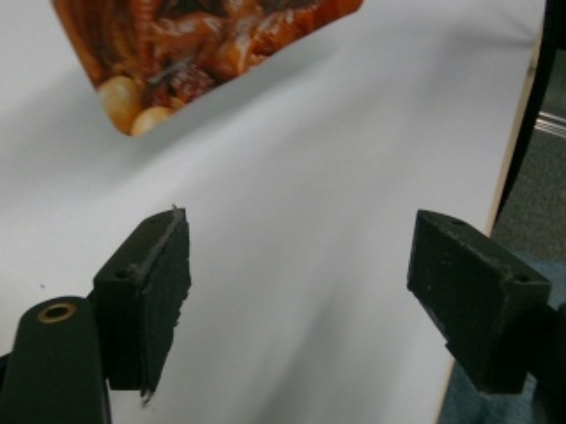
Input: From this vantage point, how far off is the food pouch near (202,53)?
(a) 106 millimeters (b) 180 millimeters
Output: (b)
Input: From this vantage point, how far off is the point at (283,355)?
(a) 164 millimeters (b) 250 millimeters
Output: (a)
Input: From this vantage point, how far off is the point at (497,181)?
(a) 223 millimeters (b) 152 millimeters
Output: (a)
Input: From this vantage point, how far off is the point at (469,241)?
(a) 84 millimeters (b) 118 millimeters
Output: (a)
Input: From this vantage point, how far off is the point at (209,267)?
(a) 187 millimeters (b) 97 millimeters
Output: (a)
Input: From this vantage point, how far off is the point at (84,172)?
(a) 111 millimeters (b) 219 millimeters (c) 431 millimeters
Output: (b)
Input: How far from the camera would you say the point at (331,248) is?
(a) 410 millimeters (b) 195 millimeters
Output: (b)
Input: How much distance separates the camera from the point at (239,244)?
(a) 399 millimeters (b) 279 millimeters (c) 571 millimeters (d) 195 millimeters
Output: (d)
